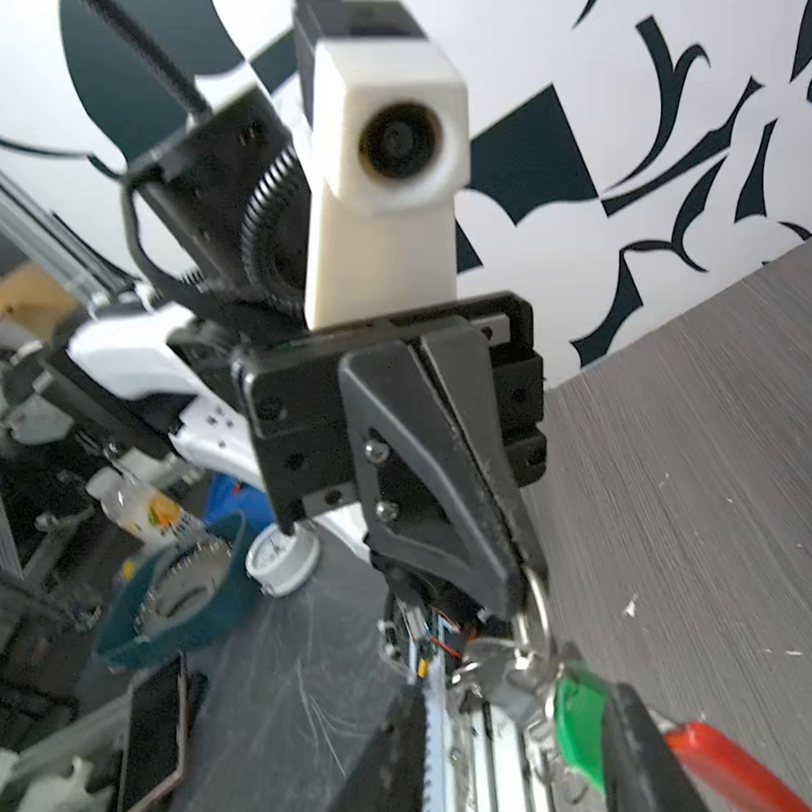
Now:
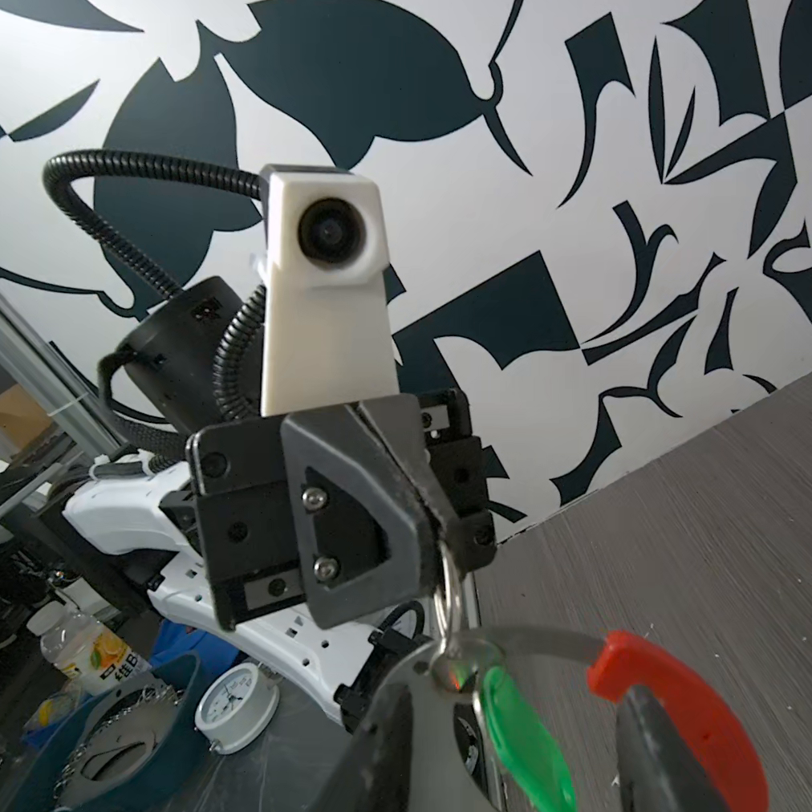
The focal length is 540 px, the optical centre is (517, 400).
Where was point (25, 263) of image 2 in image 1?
[9, 124]
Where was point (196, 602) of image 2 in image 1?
[220, 449]
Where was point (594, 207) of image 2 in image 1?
[614, 25]
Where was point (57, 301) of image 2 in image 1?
[48, 166]
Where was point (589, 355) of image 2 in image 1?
[608, 206]
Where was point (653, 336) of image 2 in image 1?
[679, 181]
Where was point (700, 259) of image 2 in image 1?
[735, 86]
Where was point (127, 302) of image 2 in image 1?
[119, 166]
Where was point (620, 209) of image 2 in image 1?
[644, 26]
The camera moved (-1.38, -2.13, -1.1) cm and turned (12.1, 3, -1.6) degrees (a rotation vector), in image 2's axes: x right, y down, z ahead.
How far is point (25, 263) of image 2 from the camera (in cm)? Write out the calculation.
In image 1: (9, 124)
Lens distortion: small, but non-square pixels can throw off triangulation
Estimated depth ≈ 56.6 cm
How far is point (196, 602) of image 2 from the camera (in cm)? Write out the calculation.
In image 1: (220, 449)
Lens distortion: small, but non-square pixels can throw off triangulation
Estimated depth ≈ 46.0 cm
